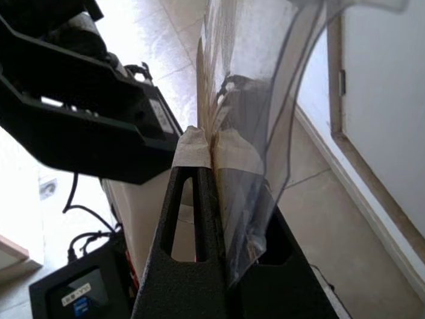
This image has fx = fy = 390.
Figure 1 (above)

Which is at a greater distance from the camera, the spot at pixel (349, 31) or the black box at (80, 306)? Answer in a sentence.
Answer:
That would be the spot at pixel (349, 31).
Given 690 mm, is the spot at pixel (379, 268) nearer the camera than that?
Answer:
No
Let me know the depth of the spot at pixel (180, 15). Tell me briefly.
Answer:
Close to 2396 mm.
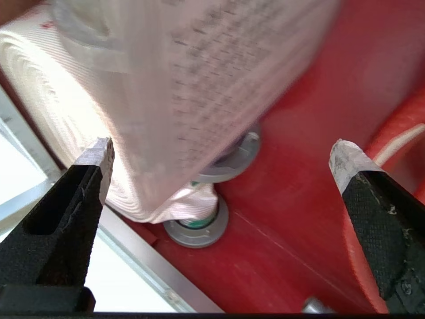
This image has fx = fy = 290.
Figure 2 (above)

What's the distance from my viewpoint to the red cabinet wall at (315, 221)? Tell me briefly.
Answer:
Maybe 367 mm.
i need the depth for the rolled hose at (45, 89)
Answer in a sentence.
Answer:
The depth is 283 mm.
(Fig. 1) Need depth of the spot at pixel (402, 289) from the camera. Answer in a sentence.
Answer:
Its depth is about 1232 mm.
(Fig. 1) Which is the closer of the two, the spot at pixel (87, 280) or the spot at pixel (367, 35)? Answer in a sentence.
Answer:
The spot at pixel (87, 280) is in front.
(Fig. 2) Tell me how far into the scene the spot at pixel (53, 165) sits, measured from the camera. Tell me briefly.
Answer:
Maybe 424 mm.
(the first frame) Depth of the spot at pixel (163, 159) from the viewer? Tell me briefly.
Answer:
Roughly 275 mm from the viewpoint.
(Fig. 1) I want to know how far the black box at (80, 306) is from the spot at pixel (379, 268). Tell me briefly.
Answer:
About 1083 mm.
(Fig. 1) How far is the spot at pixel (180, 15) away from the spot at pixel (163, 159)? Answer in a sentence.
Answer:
My estimate is 2307 mm.
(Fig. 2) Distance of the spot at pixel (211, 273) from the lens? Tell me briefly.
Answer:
Depth: 434 mm.
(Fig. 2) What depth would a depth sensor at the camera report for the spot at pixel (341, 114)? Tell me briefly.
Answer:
Roughly 240 mm.
